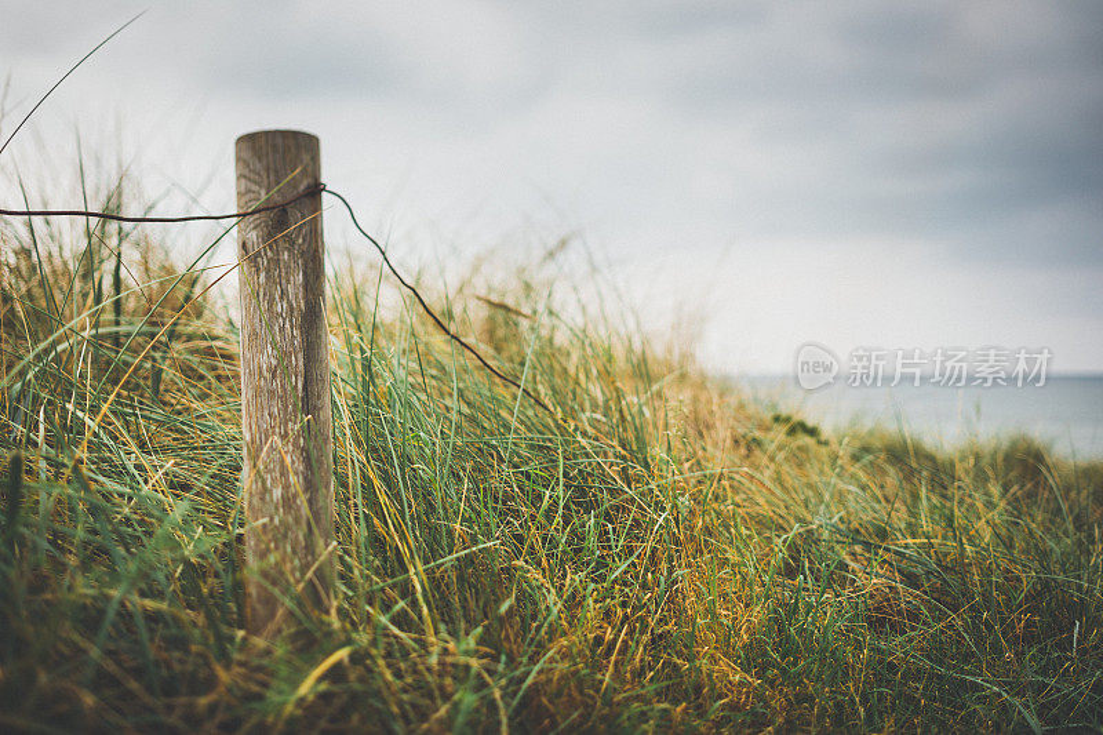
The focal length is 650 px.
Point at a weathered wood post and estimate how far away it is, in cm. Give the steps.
Pixel: (283, 382)
Endpoints: (279, 130), (287, 622)
Apparent size = √((287 − 279)² + (622 − 130)²) = 492 px
Real size ≈ 58.0 cm
Depth = focal length × real size / apparent size = 650 × 58.0 / 492 = 76.6 cm
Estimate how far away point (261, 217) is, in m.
0.759
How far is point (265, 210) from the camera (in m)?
0.754
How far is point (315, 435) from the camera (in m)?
0.779
